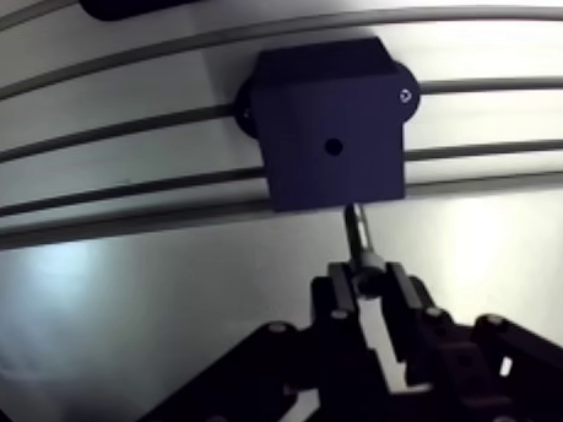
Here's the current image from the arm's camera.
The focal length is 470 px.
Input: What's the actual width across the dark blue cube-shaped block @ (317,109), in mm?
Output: Approximately 107 mm.
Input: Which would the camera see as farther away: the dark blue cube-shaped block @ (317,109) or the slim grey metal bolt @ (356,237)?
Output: The dark blue cube-shaped block.
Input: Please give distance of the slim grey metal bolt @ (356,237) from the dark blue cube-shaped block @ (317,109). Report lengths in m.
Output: About 0.075 m, straight-line.
